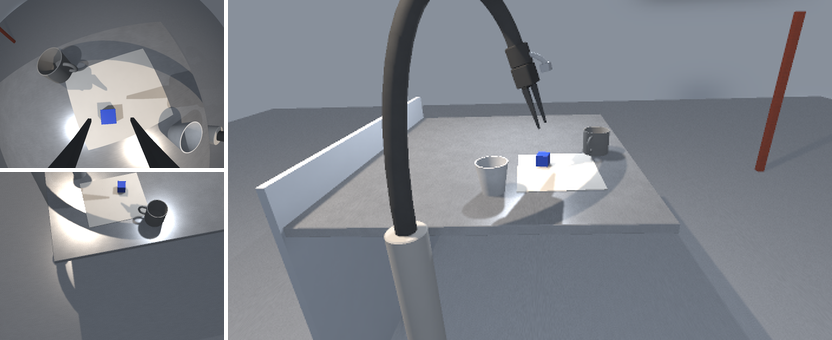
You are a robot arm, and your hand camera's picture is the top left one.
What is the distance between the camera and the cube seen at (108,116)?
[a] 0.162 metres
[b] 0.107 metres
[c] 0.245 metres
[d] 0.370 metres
[c] 0.245 metres
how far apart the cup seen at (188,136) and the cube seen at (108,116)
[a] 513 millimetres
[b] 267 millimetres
[b] 267 millimetres
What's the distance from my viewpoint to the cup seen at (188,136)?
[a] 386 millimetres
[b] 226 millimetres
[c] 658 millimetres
[b] 226 millimetres
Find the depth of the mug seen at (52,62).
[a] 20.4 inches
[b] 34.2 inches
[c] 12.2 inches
[c] 12.2 inches
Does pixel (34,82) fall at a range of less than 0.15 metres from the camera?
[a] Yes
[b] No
[b] No
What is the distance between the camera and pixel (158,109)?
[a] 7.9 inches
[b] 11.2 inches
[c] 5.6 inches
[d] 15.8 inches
[b] 11.2 inches
